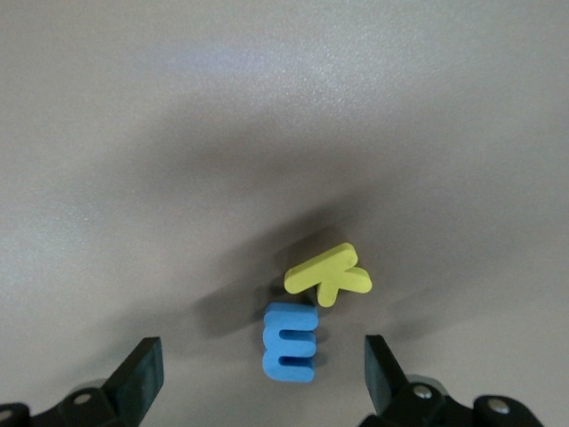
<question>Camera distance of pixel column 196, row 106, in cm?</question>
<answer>It's about 14.0cm away.</answer>
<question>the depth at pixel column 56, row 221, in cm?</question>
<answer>I'd estimate 15.6cm.</answer>
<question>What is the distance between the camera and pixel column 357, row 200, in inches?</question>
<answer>I'd say 5.8in.</answer>
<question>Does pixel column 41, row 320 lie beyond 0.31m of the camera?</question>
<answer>no</answer>
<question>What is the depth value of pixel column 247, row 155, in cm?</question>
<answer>14.4cm, roughly.</answer>
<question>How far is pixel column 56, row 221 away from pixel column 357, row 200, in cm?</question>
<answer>I get 13.7cm.</answer>
